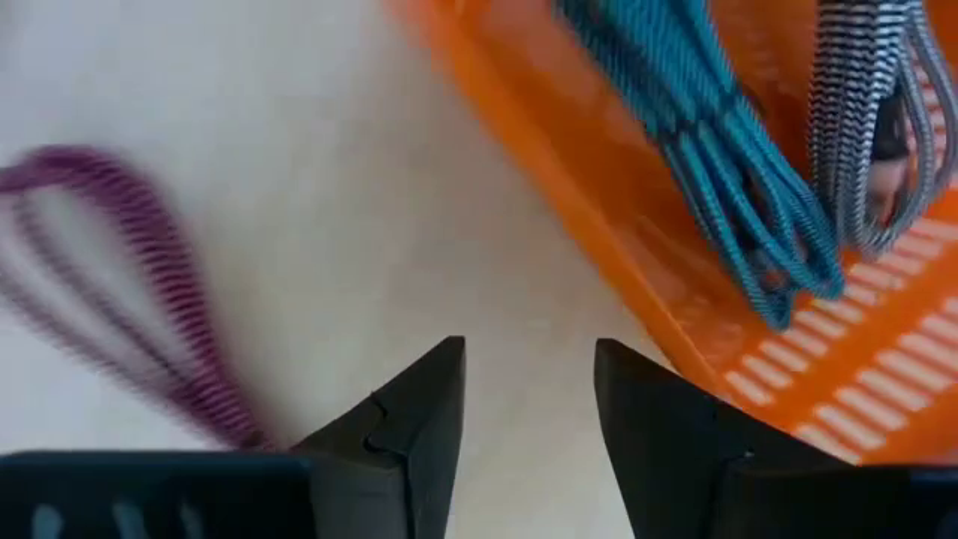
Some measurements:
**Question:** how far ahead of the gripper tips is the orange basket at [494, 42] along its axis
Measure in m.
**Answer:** 0.033

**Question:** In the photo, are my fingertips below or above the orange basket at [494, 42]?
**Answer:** Below

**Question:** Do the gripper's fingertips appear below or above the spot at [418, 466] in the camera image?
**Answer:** Above

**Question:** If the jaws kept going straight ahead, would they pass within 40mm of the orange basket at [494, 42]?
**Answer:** No

